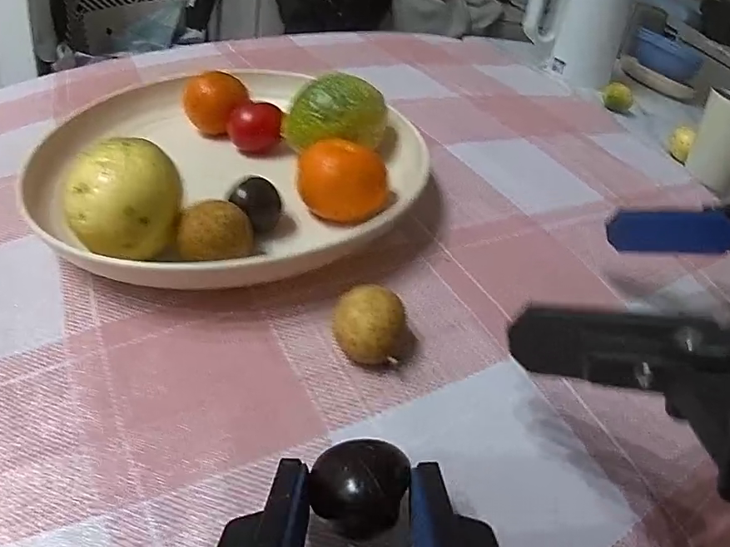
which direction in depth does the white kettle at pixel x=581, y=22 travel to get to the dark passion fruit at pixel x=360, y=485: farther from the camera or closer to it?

closer

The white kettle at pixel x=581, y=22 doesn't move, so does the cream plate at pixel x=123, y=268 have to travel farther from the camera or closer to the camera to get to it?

farther

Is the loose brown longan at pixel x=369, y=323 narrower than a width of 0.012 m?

No.

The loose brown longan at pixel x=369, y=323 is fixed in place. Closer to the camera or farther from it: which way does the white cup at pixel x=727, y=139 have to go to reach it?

closer

